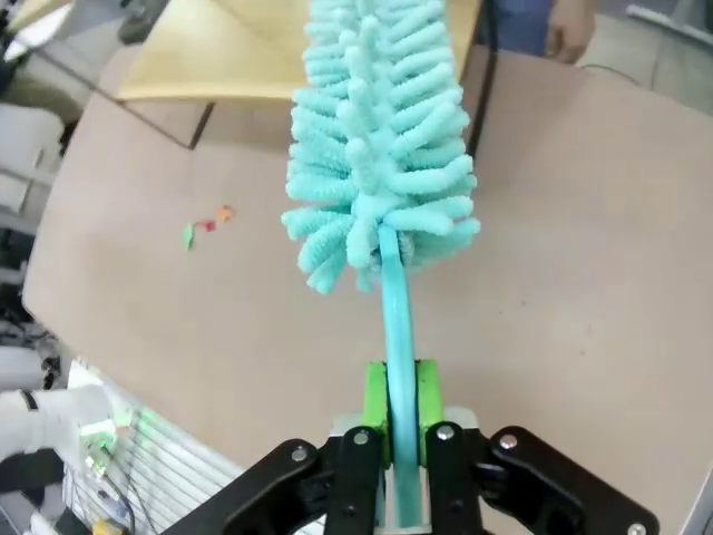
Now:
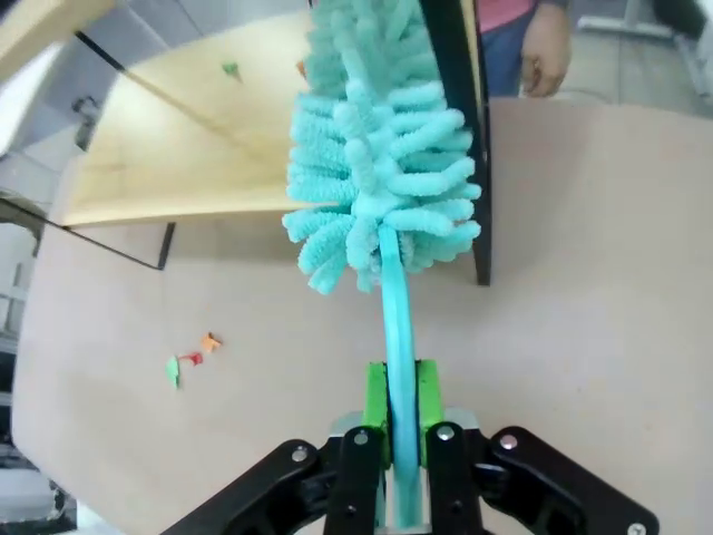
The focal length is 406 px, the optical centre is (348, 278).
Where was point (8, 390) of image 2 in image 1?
[18, 267]
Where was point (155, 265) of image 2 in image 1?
[187, 145]
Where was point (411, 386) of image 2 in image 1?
moved
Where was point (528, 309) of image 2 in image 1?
[495, 225]
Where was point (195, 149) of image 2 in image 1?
[242, 48]
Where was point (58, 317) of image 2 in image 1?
[88, 186]
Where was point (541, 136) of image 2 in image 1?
[539, 89]
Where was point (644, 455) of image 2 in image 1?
[576, 378]
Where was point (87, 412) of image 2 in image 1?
[101, 271]
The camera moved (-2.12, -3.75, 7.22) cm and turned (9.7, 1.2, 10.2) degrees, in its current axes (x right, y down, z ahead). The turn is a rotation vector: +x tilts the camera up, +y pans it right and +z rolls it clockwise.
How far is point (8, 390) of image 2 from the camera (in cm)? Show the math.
Same point in image 1: (18, 267)
Lens distortion: too large to triangulate
Depth by eye: about 139.1 cm
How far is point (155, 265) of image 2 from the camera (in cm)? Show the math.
Same point in image 1: (187, 145)
Lens distortion: too large to triangulate
Depth by eye: about 47.6 cm
